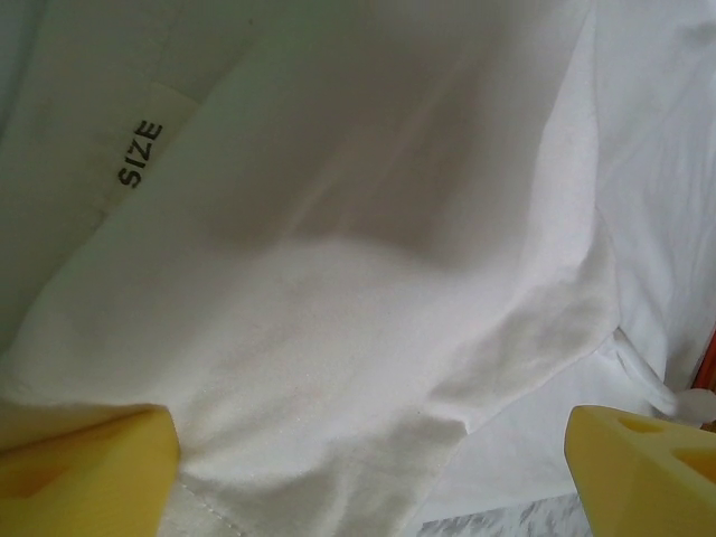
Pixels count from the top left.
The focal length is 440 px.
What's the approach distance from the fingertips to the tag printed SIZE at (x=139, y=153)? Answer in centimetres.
Around 1.0 centimetres forward.
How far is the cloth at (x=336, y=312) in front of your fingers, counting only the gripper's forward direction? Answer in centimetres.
2.5 centimetres or so.
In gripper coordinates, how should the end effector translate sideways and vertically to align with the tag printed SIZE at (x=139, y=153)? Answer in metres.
Move 0.042 metres left and 0.056 metres up.
